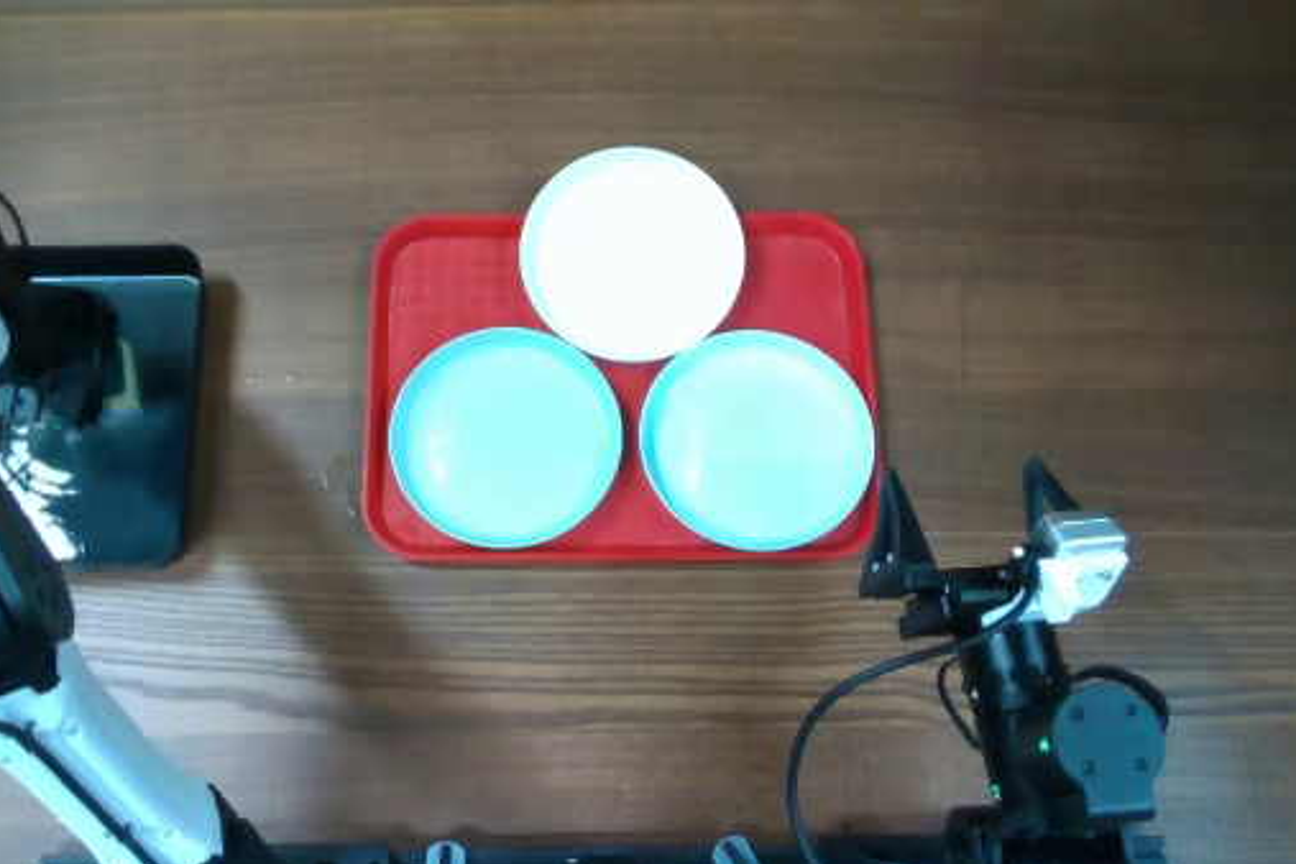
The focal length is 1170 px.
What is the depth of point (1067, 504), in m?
0.718
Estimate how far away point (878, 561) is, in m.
0.729
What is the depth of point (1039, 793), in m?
0.636
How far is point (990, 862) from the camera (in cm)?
64.3
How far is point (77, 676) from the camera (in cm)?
58.0
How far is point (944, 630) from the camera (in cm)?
72.0
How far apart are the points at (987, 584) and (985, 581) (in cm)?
0.2
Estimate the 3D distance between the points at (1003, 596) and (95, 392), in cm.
64.0
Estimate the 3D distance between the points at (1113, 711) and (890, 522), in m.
0.181
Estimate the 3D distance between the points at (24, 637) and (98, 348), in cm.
39.1
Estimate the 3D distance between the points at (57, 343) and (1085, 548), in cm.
68.4
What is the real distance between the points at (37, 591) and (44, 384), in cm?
35.1
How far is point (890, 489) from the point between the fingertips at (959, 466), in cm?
5.5
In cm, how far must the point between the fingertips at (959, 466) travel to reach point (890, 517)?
5.8
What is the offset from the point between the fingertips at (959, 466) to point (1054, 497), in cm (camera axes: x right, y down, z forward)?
5.4, 1.9, -1.5
